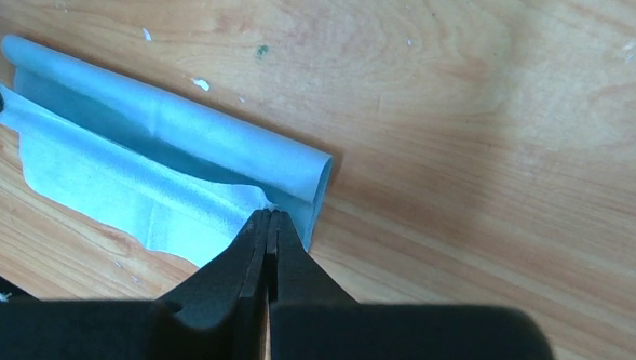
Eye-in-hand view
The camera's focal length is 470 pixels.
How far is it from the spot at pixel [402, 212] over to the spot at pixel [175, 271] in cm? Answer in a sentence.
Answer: It comes to 9.7 cm.
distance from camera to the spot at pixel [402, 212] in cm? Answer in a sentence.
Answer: That's 14.8 cm.
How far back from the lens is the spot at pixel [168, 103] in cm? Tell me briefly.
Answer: Somewhere near 15.7 cm.
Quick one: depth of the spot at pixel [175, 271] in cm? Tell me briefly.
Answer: Around 18.7 cm.
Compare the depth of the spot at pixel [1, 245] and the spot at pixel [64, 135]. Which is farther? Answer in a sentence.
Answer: The more distant is the spot at pixel [1, 245].
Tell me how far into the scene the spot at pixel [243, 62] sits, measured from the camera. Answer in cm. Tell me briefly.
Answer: Close to 14.8 cm.
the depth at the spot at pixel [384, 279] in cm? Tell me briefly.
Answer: 15.8 cm.
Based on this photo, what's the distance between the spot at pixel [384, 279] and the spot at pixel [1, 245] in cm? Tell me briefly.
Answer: roughly 18.9 cm
